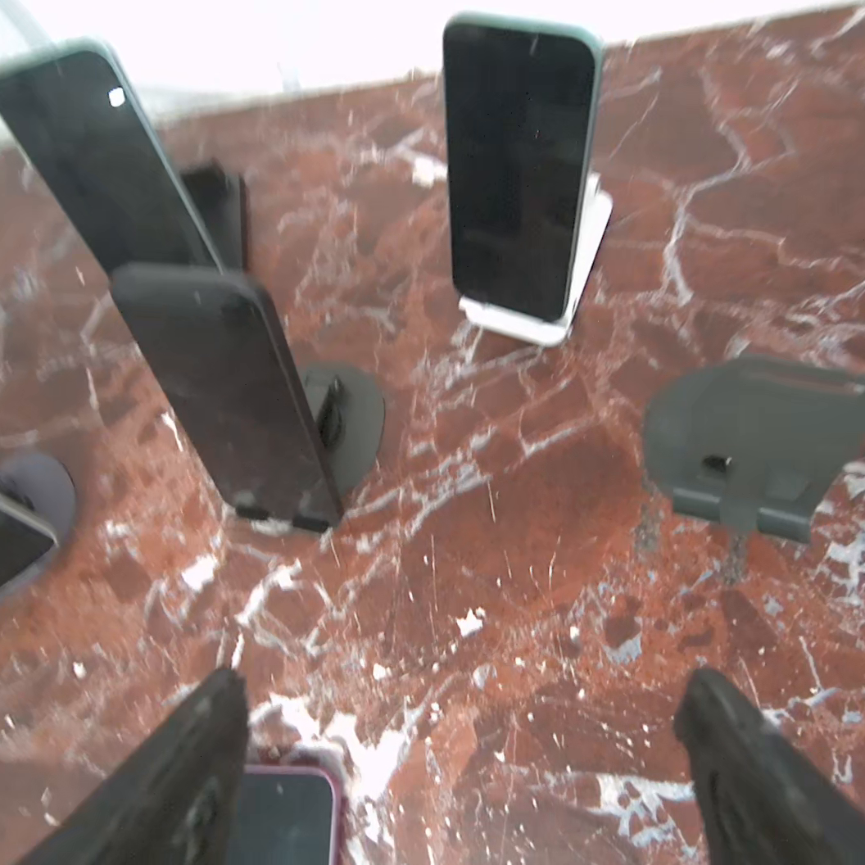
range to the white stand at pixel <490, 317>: 13.4 inches.
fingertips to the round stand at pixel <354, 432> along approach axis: 8.8 inches.
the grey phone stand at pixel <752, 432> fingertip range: 7.2 inches.
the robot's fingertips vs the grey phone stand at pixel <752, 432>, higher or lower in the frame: Lower.
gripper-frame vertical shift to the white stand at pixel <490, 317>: Down by 1.4 inches.
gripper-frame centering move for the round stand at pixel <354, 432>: Left by 2.3 inches and down by 3.6 inches.
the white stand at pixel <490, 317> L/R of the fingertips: Right.
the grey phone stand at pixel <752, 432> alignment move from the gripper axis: Right by 4.9 inches and down by 1.3 inches.
